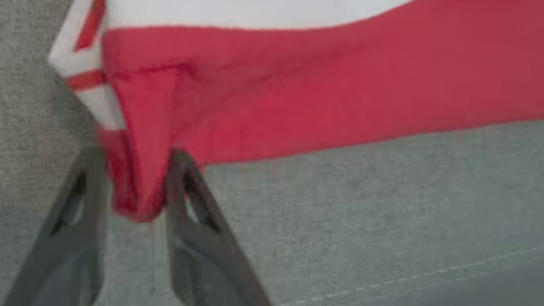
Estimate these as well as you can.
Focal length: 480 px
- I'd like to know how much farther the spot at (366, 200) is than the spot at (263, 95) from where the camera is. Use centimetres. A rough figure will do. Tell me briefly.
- My estimate is 3 centimetres.
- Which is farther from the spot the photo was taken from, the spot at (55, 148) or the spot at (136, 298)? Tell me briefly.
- The spot at (136, 298) is more distant.
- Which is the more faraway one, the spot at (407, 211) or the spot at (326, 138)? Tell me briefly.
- It would be the spot at (407, 211).
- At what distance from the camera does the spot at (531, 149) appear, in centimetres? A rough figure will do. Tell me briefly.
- About 22 centimetres from the camera.
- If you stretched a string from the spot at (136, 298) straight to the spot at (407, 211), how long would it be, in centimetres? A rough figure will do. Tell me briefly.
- It's about 10 centimetres.
